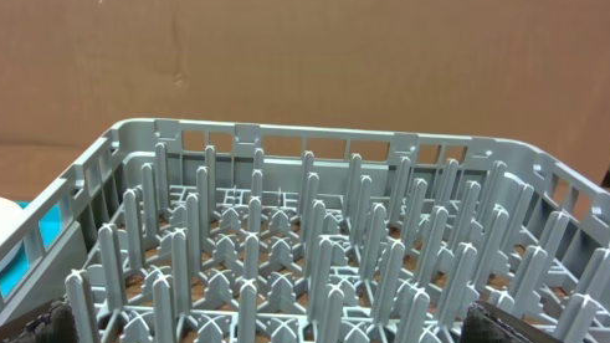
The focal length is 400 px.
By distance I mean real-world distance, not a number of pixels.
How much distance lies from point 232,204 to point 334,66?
243 millimetres

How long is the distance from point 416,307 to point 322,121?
386 mm

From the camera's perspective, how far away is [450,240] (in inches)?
17.02

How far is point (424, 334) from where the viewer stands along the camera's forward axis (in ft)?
1.01

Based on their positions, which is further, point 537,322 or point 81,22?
point 81,22

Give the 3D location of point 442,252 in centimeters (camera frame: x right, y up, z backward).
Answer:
(13.2, -7.9, -40.2)

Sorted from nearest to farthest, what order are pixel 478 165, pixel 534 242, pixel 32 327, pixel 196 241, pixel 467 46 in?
1. pixel 32 327
2. pixel 196 241
3. pixel 534 242
4. pixel 478 165
5. pixel 467 46

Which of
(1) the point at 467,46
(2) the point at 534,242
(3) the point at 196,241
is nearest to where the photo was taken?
(3) the point at 196,241

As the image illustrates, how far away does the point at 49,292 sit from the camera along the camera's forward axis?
283mm

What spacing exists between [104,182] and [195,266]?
134 millimetres

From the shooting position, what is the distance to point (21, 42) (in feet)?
1.75

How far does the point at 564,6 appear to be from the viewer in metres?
0.54

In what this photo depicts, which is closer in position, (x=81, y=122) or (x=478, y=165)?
(x=478, y=165)

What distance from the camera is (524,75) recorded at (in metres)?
0.58

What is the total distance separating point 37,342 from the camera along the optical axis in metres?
0.07

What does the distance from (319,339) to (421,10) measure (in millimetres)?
445

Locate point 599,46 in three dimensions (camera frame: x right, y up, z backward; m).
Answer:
(0.383, 0.163, -0.562)

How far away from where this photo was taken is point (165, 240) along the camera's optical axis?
378mm

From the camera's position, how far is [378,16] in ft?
1.77

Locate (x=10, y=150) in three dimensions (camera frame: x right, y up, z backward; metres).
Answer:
(-0.451, 0.032, -0.575)

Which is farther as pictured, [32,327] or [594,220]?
[594,220]

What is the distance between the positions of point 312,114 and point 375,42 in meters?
0.13

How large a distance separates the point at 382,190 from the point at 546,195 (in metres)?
0.17
